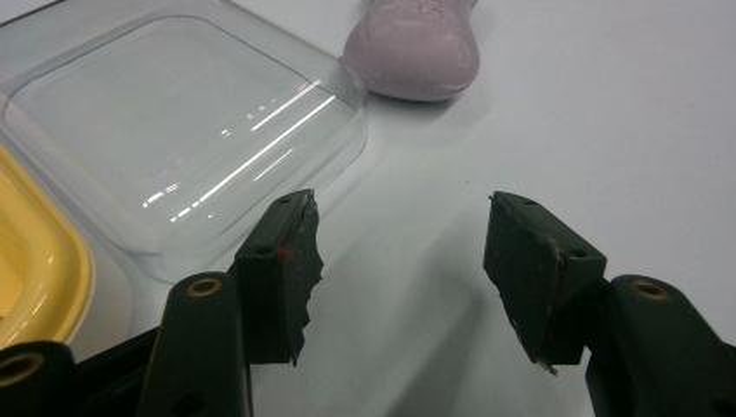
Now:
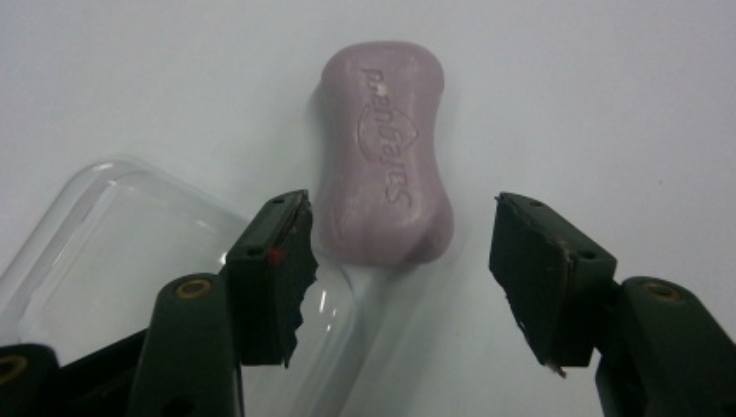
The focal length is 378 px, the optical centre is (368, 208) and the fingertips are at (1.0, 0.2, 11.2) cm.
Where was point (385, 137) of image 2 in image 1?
out of view
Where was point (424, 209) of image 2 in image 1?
[454, 26]
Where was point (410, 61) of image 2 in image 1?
out of view
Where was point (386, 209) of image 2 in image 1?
[418, 16]
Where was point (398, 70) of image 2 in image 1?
out of view
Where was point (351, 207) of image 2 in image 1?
[384, 10]
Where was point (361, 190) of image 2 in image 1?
[396, 2]
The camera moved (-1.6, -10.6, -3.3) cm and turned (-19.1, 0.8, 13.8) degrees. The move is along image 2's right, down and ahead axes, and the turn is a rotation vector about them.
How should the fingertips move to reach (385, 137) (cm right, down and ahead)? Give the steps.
Same point in image 1: out of view, so can't triangulate
Depth: about 13.6 cm
Right of the camera = (x - centre x) * depth / focal length = (385 - 368) * 13.6 / 378 = 0.6 cm
Down from the camera = (y - centre y) * depth / focal length = (137 - 208) * 13.6 / 378 = -2.6 cm
From the fingertips = (right, down, depth) - fingertips = (0.6, -2.6, 13.6) - (1.0, 0.2, 11.2) = (-0.4, -2.8, 2.4) cm
Would closing now pinch that exact spot? no
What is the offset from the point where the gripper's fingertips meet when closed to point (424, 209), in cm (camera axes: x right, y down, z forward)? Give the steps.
Same point in image 1: (454, 26)
Lens distortion: small
Without the rotation = (454, 26) rotated by (19.1, -0.8, -13.8) degrees = (395, -187)
Disparity in y = -187 - 209 = -396 px
Pixels from centre = -187 - 208 = -395 px
Depth = (focal length * move down - pixels from centre * move ahead) / disparity = (378 * (-10.6) - (-395) * (-3.3)) / (-396) = (-4006.8 - 1303.5) / (-396) = -5310.3 / (-396) = 13.4 cm
Right of the camera = (x - centre x) * depth / focal length = (424 - 368) * 13.4 / 378 = 2.0 cm
Down from the camera = (y - centre y) * depth / focal length = (209 - 208) * 13.4 / 378 = 0.0 cm
From the fingertips = (right, down, depth) - fingertips = (2.0, 0.0, 13.4) - (1.0, 0.2, 11.2) = (1.0, -0.2, 2.2) cm
Would closing now pinch that exact spot? no
